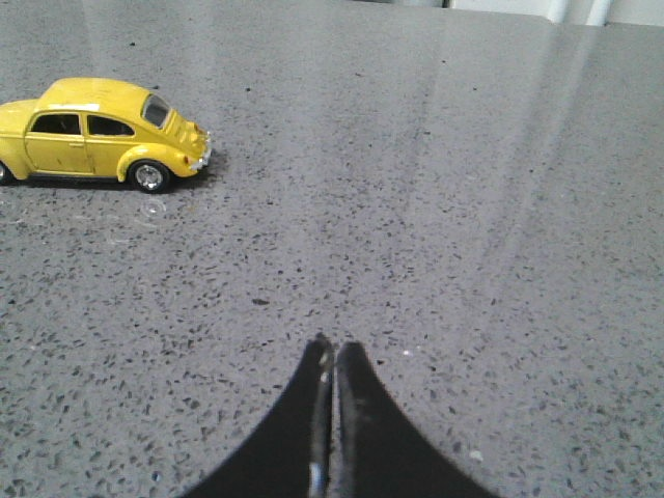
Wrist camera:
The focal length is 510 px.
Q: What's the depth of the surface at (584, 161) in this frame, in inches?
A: 11.9
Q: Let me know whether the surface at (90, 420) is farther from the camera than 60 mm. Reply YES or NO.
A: YES
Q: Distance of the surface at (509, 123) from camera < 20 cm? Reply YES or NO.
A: NO
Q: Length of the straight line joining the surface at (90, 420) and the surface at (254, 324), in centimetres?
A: 5.7
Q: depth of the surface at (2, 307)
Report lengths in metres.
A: 0.174
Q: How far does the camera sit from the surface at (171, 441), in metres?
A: 0.141
